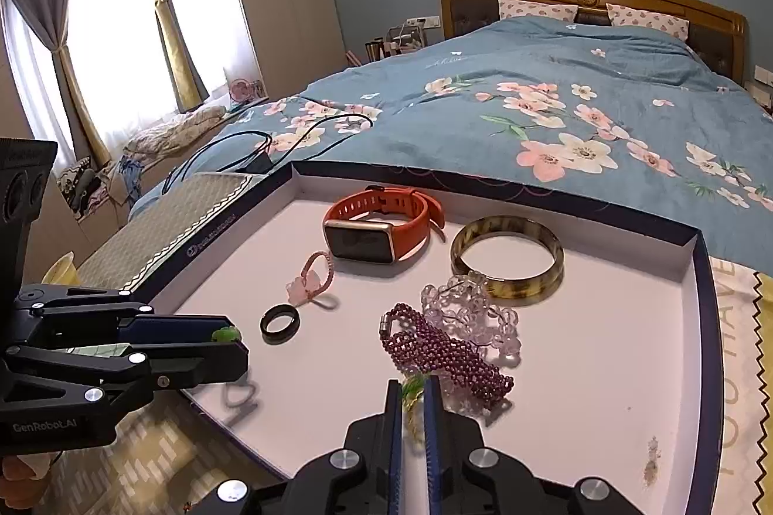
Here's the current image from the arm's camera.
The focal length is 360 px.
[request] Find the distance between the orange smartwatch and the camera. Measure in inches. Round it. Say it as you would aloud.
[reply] Eight inches
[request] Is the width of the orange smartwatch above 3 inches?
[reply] Nope
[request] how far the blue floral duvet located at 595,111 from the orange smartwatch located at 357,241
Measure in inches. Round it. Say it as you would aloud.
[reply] Twenty-four inches
